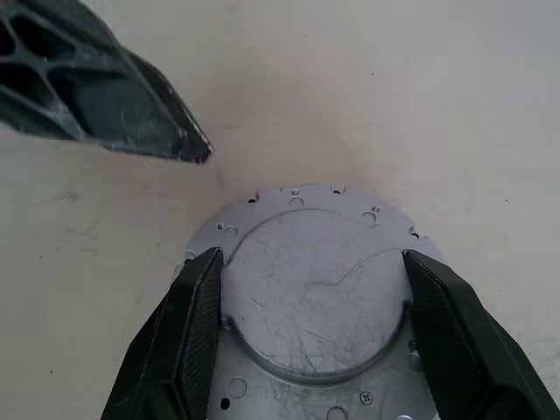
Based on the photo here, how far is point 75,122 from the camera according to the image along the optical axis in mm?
77

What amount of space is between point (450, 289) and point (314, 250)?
38 mm

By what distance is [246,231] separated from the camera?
4.45 inches

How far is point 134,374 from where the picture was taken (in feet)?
0.204

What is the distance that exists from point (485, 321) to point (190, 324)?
0.061 meters

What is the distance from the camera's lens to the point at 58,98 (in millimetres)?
75

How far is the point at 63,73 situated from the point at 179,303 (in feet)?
0.182

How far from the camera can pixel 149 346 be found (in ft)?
0.220

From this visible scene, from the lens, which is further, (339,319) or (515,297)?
(515,297)

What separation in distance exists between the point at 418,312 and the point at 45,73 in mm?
104

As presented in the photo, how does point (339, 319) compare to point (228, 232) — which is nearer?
point (339, 319)

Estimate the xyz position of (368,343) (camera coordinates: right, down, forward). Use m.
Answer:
(0.023, 0.033, 0.085)

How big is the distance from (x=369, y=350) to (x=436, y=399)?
17mm

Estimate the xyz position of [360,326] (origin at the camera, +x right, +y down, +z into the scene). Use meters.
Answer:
(0.022, 0.030, 0.088)

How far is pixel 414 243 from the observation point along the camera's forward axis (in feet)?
0.357

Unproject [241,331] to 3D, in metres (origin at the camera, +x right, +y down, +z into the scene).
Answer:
(-0.009, 0.031, 0.088)

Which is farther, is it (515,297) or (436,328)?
(515,297)

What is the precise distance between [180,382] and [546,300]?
0.454ft

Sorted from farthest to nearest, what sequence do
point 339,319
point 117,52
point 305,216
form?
point 305,216, point 339,319, point 117,52

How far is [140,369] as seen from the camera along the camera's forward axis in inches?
2.47

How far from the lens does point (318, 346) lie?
0.278 feet

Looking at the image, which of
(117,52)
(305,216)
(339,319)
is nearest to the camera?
(117,52)

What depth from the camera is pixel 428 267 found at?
9.1 cm
